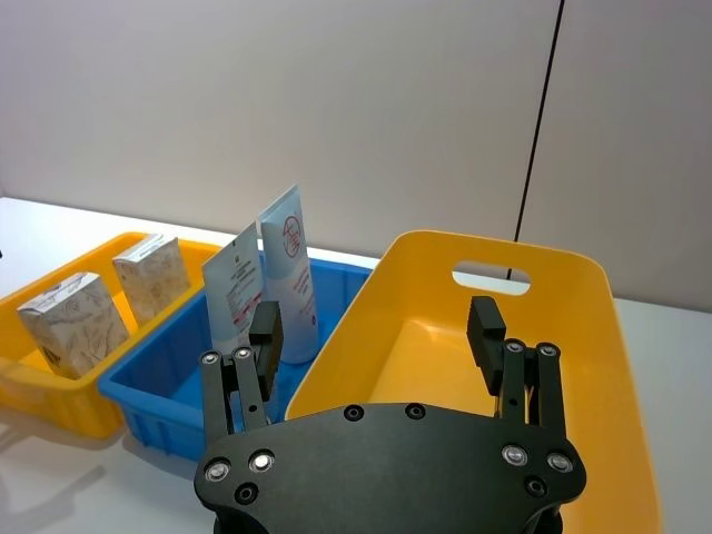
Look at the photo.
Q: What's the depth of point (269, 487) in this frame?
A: ~10.6 cm.
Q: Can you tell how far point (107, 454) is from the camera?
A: ~36.8 cm.
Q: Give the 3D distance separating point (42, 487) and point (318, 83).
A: ~50.3 cm.
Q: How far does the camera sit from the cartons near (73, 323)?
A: ~37.1 cm.
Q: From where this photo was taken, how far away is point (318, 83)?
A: ~55.7 cm.
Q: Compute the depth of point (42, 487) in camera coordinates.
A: ~34.4 cm.
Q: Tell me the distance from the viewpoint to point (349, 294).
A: ~50.4 cm.
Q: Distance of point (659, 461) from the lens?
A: ~37.4 cm.
